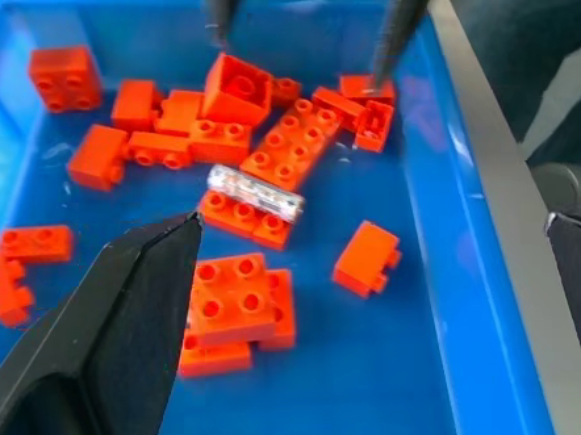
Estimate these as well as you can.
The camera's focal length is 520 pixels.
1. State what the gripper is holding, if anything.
Nothing, it looks empty
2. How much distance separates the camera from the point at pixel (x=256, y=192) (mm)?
241 millimetres
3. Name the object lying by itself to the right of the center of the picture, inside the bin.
It is an orange-red toy building brick.
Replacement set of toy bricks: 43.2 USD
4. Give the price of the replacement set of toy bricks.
The replacement set of toy bricks costs 43.2 USD.
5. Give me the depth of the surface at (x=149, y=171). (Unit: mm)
273 millimetres
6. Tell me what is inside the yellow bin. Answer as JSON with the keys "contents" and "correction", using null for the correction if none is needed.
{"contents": "orange-red toy bricks and a shiny silver cylinder", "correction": "the bin is blue, not yellow"}
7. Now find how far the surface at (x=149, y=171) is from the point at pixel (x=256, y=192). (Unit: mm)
67 millimetres
